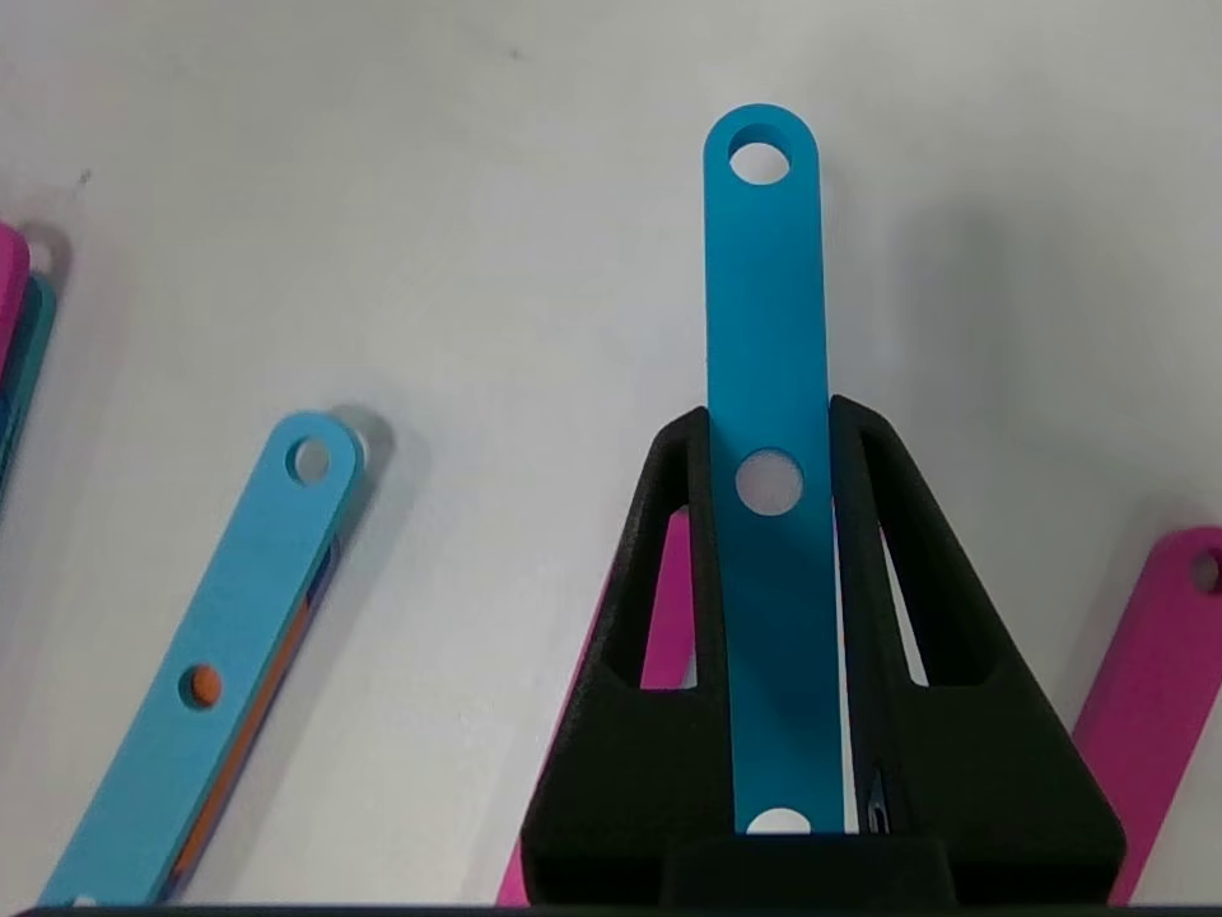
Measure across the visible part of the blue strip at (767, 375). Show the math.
True span: about 10.9 cm
Edge pixels: (753, 104), (791, 806)
Apparent span = sqrt((791 - 753)^2 + (806 - 104)^2) = 703 px
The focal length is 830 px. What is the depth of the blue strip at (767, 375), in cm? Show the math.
Depth = focal length * true span / apparent span = 830 * 10.9 / 703 = 12.9 cm
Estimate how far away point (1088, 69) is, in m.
0.17
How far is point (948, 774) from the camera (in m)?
0.08
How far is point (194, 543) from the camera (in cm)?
17.9
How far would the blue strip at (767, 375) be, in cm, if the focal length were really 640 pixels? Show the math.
Depth = focal length * true span / apparent span = 640 * 10.9 / 703 = 9.9 cm
